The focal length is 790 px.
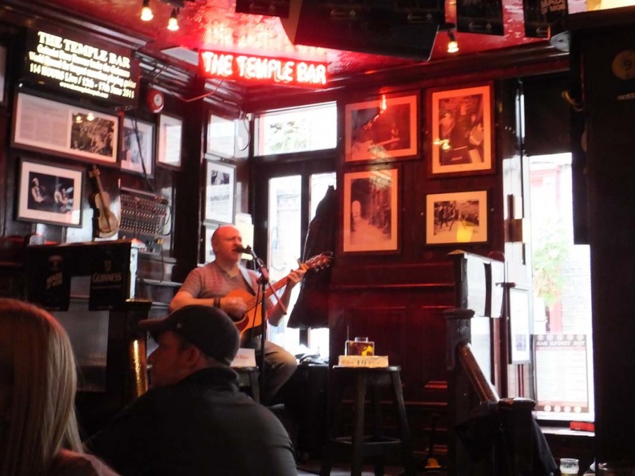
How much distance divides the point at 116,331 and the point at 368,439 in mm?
1946

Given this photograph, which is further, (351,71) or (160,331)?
(351,71)

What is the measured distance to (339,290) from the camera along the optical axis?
23.2 ft

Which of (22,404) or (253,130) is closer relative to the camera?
(22,404)

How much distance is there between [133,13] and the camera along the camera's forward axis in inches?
242

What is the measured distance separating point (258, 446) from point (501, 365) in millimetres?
4504

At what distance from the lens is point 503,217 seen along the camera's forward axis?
21.4ft

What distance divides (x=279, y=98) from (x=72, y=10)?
2.29m

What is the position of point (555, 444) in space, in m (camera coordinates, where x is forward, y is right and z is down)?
(6.07, 1.83, 1.59)

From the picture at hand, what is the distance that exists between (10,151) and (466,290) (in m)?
3.56

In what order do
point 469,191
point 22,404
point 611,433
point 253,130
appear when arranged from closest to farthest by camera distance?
1. point 22,404
2. point 611,433
3. point 469,191
4. point 253,130

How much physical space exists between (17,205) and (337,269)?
2.77 metres

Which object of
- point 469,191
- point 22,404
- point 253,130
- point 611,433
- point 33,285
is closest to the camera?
point 22,404

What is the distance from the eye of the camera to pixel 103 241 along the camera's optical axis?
5.16 m

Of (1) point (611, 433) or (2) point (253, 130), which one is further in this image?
(2) point (253, 130)

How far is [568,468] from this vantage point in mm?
5547

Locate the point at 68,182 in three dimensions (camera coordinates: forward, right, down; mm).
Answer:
(6278, -1978, -442)

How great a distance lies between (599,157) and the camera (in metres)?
2.74

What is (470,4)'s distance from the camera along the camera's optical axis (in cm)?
489

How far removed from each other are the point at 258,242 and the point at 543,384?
3.06 metres

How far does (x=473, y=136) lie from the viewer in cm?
674

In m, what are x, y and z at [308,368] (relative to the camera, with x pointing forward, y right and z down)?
(6.98, -0.08, 1.16)

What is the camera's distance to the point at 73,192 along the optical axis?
20.7 ft
